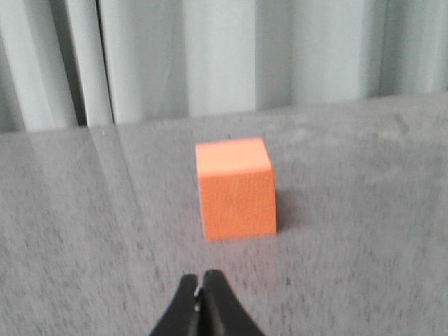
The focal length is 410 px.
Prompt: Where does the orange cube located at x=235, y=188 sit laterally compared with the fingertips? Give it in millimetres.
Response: From here, 22 mm to the right.

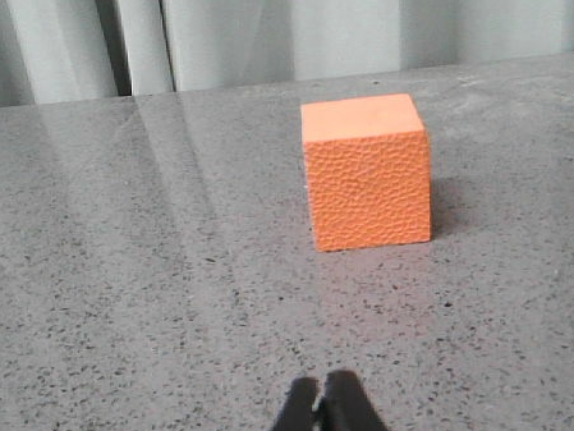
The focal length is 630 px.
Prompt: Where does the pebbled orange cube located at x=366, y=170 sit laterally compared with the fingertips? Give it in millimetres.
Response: From here, 17 mm to the right.

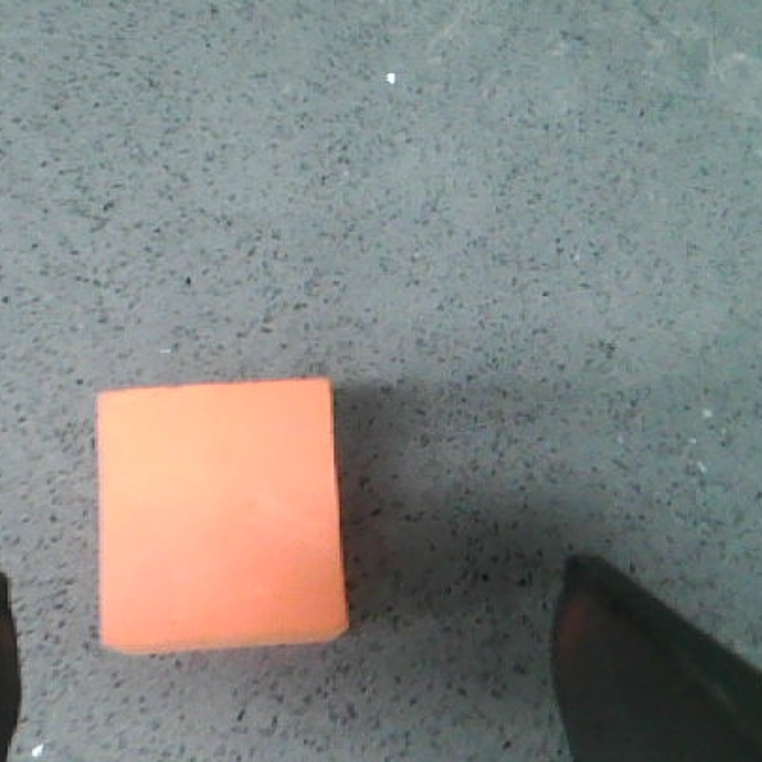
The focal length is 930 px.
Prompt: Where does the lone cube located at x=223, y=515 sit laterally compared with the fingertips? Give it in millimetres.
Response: From here, 18 mm to the left.

